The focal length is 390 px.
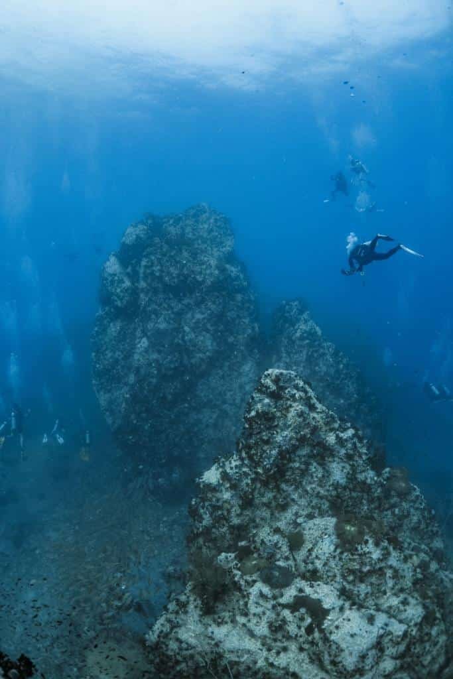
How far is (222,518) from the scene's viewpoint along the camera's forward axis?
6.16m

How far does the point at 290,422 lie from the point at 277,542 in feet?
5.69

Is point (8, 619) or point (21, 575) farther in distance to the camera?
point (21, 575)

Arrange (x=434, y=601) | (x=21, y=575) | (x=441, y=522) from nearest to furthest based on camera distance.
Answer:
(x=434, y=601)
(x=21, y=575)
(x=441, y=522)

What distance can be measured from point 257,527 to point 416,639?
241cm

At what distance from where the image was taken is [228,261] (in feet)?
54.5

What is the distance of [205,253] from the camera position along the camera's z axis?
16000 millimetres

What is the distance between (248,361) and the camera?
583 inches

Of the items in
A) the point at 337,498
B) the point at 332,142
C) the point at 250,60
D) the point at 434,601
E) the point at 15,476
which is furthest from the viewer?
the point at 332,142

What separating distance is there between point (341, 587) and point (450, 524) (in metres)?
10.0

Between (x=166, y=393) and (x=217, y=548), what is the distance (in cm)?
790

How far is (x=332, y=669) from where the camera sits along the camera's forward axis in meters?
4.09

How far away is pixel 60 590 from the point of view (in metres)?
8.86

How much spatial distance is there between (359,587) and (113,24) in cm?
2567

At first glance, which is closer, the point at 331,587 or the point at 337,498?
the point at 331,587

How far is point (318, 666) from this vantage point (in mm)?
4234

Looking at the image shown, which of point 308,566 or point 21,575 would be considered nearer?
point 308,566

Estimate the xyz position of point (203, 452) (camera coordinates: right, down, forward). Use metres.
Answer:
(-0.77, 3.87, 13.48)

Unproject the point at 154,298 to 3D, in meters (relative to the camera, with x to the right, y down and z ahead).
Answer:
(-2.69, -1.53, 14.81)

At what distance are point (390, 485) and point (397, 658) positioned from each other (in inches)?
162

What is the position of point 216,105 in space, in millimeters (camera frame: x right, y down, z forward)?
(-821, -19282, 32500)

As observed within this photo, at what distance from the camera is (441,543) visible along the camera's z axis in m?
8.36

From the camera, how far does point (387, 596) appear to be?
4.60m
